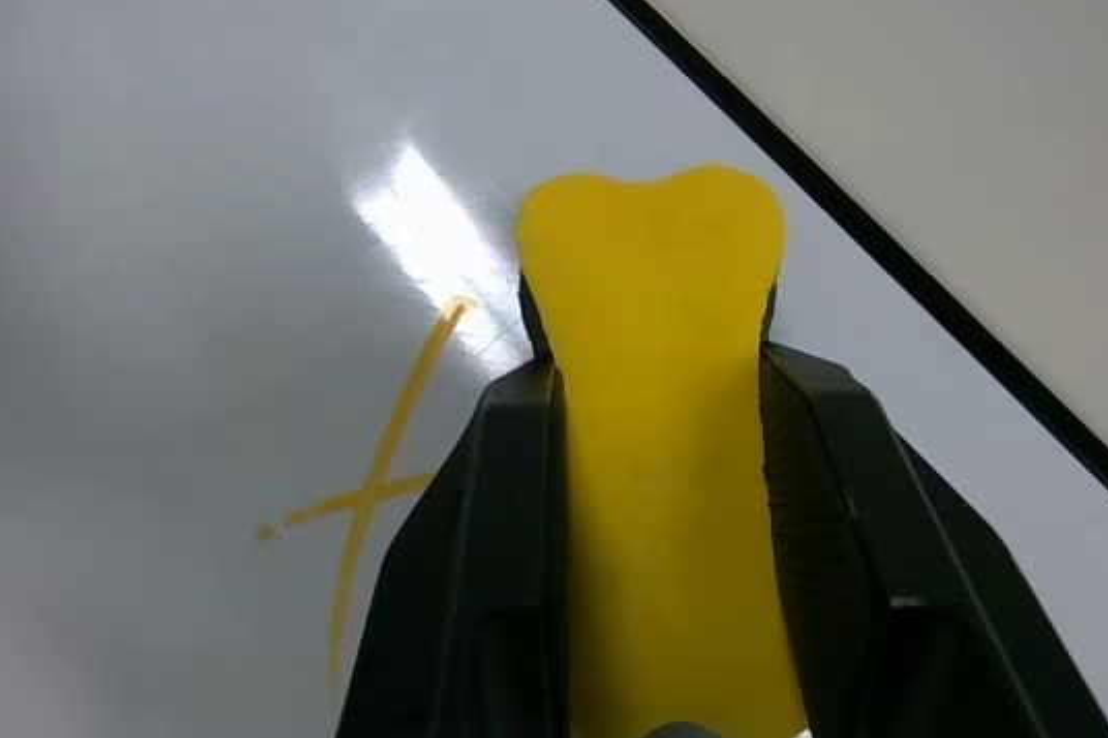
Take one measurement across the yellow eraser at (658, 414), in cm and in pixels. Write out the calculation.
True size ≈ 6.1 cm
Edges: (648, 181), (673, 720)
Apparent size = √((673 - 648)² + (720 - 181)²) = 540 px
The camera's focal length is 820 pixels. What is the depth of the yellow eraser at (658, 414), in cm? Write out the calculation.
Depth = focal length · true size / apparent size = 820 · 6.1 / 540 = 9.3 cm
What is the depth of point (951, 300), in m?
0.114
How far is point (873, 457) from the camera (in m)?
0.070
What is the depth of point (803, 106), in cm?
12.7
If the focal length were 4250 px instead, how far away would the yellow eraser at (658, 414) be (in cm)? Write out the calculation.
Depth = focal length · true size / apparent size = 4250 · 6.1 / 540 = 48.0 cm
